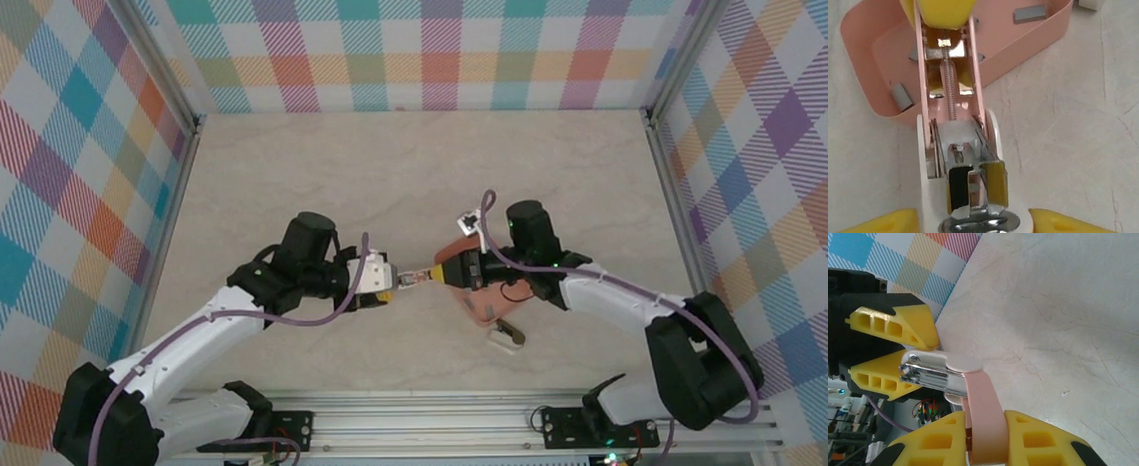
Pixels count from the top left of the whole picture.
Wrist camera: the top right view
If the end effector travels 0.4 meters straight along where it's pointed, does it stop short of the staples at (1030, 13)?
No
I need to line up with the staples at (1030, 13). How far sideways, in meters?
right 0.05
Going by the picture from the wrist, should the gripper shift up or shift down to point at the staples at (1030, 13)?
up
